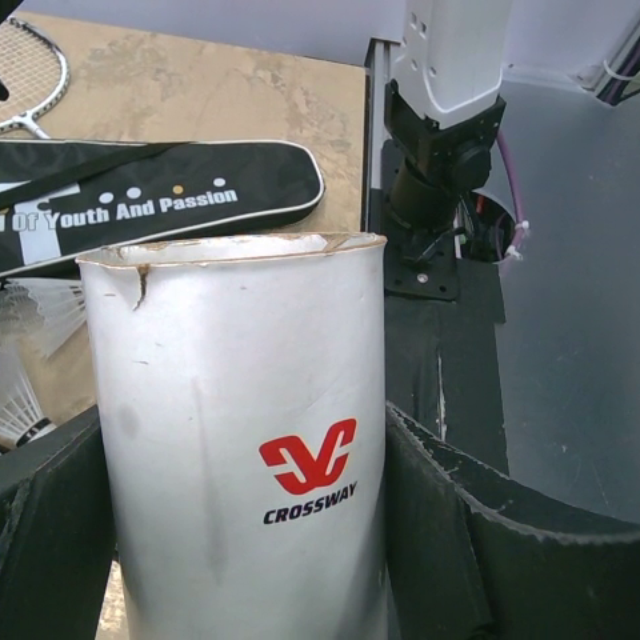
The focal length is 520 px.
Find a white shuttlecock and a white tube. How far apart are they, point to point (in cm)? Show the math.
White shuttlecock: at (16, 419), depth ≈ 34.4 cm
White tube: at (239, 346), depth ≈ 8.5 cm
Difference across the image ≈ 18.0 cm
Depth difference = 34.4 − 8.5 = 25.9 cm
Total distance = √(difference across the image² + depth difference²) = √(18.0² + 25.9²) = 31.5 cm
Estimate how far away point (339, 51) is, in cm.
68.0
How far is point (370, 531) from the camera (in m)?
0.107
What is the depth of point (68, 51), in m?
0.596
